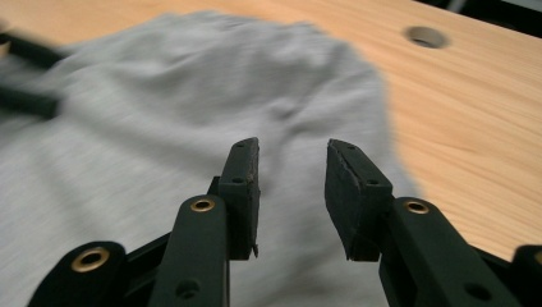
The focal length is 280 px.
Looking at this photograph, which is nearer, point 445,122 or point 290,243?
point 290,243

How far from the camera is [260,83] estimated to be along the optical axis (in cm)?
24.1

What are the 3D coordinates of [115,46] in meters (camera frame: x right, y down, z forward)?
(-0.149, -0.102, 0.265)

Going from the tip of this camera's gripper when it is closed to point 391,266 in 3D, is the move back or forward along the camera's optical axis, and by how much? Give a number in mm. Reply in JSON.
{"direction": "back", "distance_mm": 41}

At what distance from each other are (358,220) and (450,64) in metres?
0.29

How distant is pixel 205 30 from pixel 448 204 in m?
0.26

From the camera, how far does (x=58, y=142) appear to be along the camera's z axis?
21.1cm

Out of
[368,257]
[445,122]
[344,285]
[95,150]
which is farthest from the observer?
[445,122]

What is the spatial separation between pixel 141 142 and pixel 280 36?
6.23 inches

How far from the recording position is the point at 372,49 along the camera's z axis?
30.3 cm

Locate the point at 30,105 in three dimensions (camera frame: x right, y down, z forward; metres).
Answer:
(-0.188, -0.037, 0.216)

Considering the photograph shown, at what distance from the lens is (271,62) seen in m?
0.24

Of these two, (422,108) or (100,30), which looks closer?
(422,108)

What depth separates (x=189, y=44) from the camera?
259mm

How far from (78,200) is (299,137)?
0.527 feet

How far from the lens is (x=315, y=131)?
215mm

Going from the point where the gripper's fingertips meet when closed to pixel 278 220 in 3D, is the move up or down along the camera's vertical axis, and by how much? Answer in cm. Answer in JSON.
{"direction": "down", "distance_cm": 3.7}

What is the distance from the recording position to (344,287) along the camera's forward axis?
15.6 cm

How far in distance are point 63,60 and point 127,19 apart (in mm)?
102

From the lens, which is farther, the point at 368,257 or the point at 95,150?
the point at 95,150

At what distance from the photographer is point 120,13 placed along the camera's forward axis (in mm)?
331

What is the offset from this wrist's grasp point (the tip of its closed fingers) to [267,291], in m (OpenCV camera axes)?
(-0.010, 0.070, 0.041)

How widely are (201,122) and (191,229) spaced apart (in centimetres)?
17.4

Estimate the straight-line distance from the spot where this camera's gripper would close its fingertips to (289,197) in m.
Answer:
0.08

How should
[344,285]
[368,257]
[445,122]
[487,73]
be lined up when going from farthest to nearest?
[487,73] > [445,122] > [344,285] > [368,257]

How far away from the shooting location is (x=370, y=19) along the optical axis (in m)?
0.34

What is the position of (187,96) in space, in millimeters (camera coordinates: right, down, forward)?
(-73, -50, 244)
